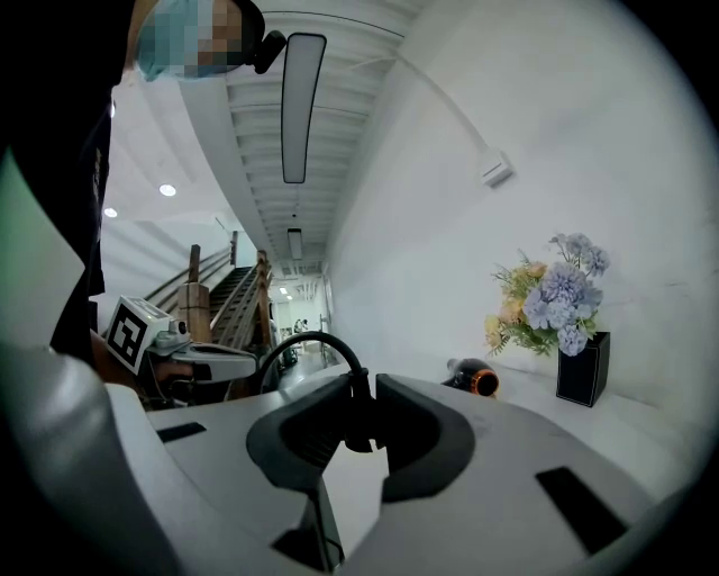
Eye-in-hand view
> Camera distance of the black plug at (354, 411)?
4.1 inches
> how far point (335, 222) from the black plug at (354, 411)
117.5 inches
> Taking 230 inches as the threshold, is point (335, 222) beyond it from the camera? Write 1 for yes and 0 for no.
0
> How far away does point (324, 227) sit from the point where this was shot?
127.5 inches
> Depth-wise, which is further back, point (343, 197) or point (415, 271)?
point (343, 197)
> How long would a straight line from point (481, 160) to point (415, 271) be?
22.2 inches
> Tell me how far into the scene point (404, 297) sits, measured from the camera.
37.5 inches
